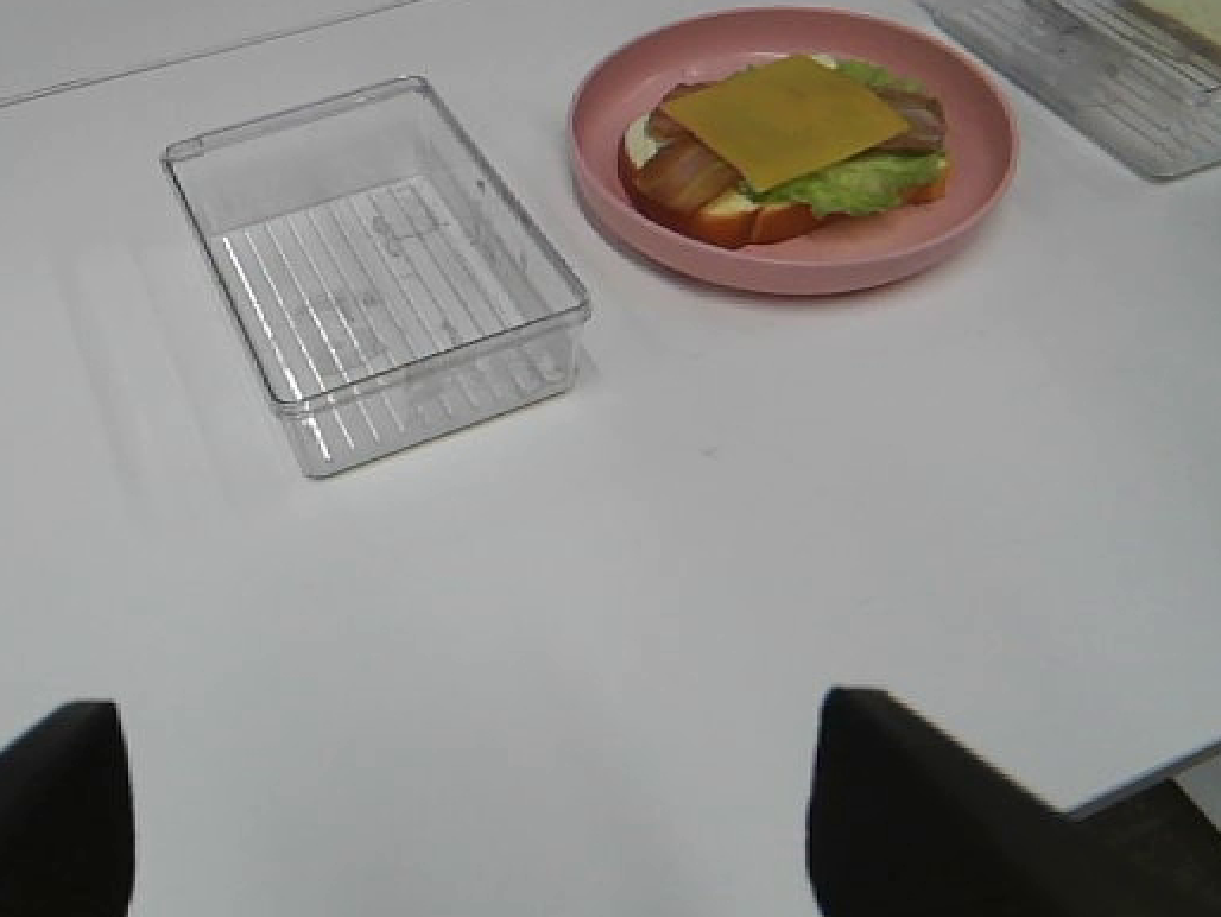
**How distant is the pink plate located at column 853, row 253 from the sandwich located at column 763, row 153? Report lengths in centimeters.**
6.2 cm.

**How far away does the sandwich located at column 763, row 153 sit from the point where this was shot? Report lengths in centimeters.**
54.0 cm.

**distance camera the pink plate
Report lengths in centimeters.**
53.4 cm.

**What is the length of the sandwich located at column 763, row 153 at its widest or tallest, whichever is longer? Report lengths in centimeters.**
15.4 cm.

